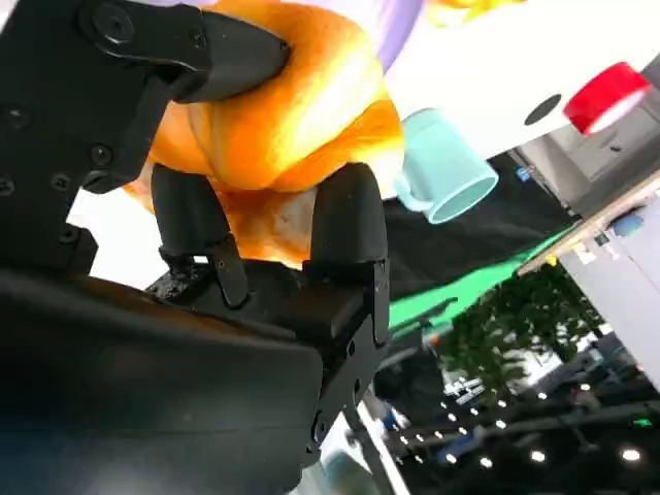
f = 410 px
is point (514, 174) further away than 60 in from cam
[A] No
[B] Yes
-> A
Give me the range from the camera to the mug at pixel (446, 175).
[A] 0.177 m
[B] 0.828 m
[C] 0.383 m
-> C
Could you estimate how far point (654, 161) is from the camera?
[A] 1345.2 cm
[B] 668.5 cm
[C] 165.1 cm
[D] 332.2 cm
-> C
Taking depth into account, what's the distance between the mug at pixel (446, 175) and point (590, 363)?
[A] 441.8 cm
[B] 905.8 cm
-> A
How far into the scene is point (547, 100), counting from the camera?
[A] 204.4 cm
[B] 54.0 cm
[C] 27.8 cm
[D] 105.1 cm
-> B
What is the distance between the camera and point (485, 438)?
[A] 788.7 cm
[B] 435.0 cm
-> B
